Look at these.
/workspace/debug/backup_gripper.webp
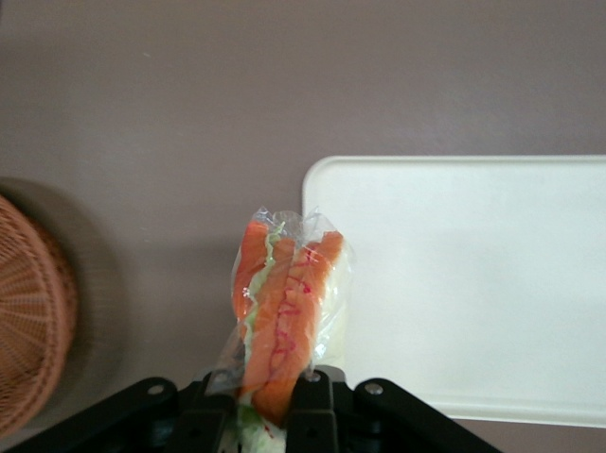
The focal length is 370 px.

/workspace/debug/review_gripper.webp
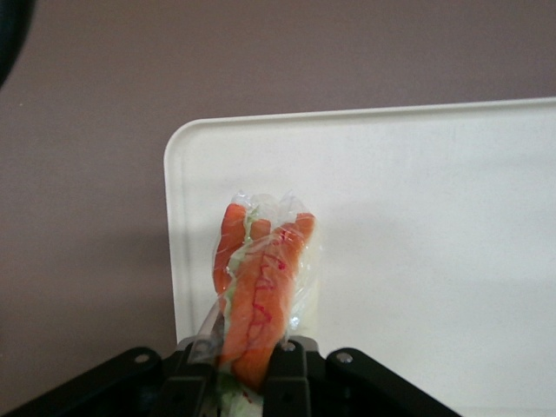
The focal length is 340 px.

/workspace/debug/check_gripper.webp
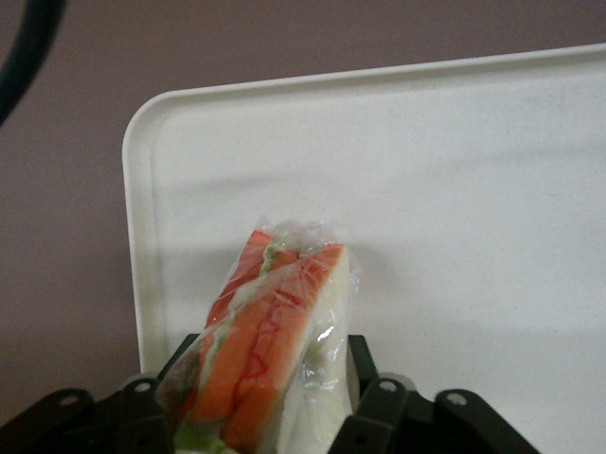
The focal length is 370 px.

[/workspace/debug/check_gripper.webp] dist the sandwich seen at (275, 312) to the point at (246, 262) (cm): 5
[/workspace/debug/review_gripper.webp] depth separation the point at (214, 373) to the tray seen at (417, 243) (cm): 17
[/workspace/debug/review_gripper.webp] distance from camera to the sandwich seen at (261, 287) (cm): 13
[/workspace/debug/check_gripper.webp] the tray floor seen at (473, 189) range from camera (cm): 19
